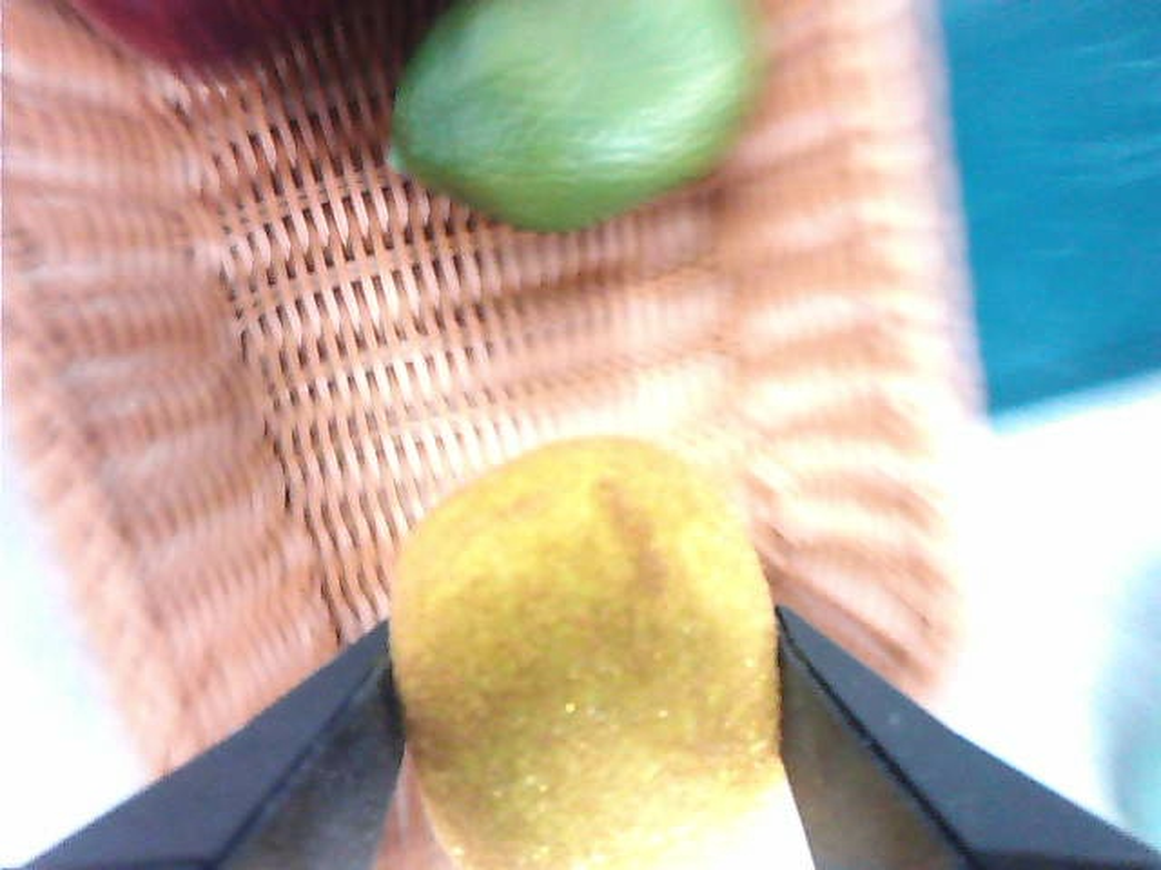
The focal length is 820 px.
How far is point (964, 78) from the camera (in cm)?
24.4
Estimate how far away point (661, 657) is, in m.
0.098
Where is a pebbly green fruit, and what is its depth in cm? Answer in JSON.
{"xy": [550, 113], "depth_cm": 17.8}
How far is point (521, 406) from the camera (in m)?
0.236
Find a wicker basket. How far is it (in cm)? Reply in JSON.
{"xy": [267, 343], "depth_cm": 22.6}
